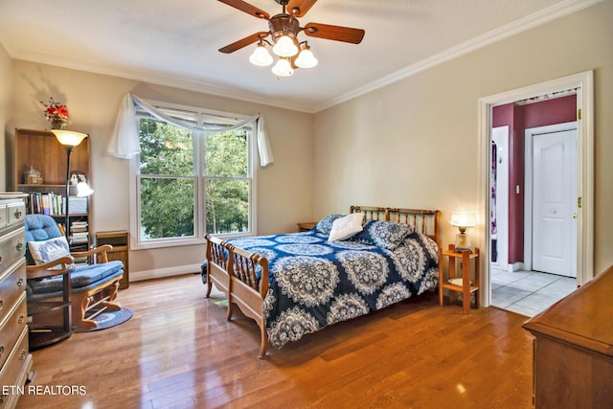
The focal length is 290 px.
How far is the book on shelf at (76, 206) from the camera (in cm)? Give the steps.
Opposite edges: (62, 205), (88, 205)
Actual span ≈ 31.3 cm
Apparent span = 88 − 62 = 26 px
Depth = focal length × actual span / apparent span = 290 × 31.3 / 26 = 349.1 cm
